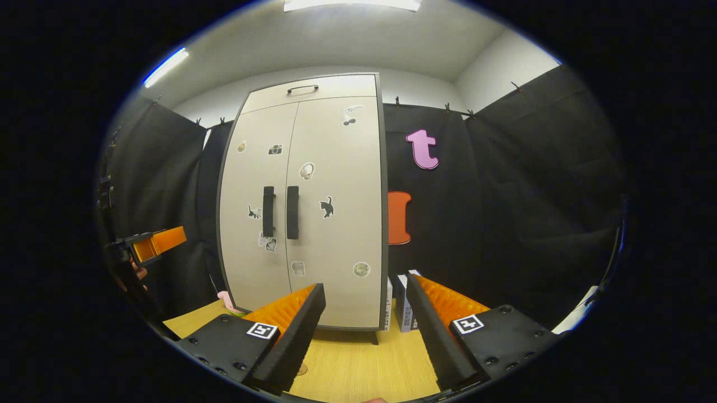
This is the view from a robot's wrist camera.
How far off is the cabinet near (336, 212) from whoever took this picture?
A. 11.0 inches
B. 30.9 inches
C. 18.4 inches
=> C
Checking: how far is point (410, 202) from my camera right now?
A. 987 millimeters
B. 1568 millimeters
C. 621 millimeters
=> A
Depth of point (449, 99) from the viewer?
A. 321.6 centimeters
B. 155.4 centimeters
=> B
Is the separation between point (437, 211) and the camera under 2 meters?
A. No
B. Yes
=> B
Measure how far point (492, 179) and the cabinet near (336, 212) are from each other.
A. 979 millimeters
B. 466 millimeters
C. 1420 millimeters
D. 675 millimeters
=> A
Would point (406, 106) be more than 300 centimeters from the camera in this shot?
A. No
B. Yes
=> A
